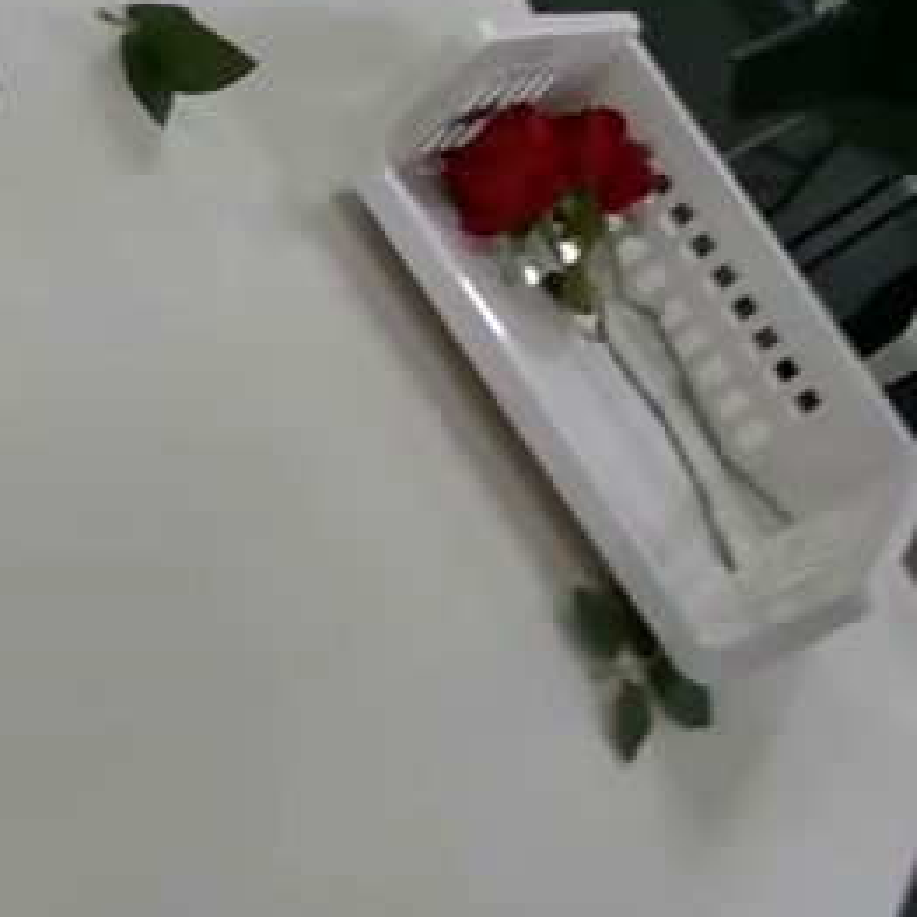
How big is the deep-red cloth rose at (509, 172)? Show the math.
Physical size ≈ 7.4 cm
Edge pixels: (451, 201), (564, 145)
Apparent size = √((564 - 451)² + (201 - 145)²) = 126 px
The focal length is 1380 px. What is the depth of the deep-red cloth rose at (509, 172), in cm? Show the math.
Distance from the camera = focal length × physical size / apparent size = 1380 × 7.4 / 126 = 81.0 cm
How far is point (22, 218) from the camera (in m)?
0.576
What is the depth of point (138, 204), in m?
0.639
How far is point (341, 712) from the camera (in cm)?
55.7
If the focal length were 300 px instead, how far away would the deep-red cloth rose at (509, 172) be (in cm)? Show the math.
Distance from the camera = focal length × physical size / apparent size = 300 × 7.4 / 126 = 17.6 cm
